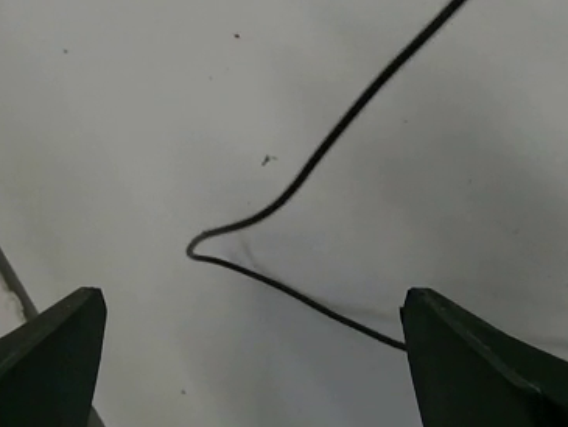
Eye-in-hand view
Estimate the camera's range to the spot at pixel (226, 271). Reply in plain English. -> 25.7 cm or so.
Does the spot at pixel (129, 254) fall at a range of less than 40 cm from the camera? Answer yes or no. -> yes
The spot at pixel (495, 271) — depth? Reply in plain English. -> It's about 20.3 cm away.
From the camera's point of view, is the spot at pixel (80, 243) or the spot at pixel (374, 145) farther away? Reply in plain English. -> The spot at pixel (80, 243) is more distant.
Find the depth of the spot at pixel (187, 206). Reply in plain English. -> Its depth is about 27.1 cm.
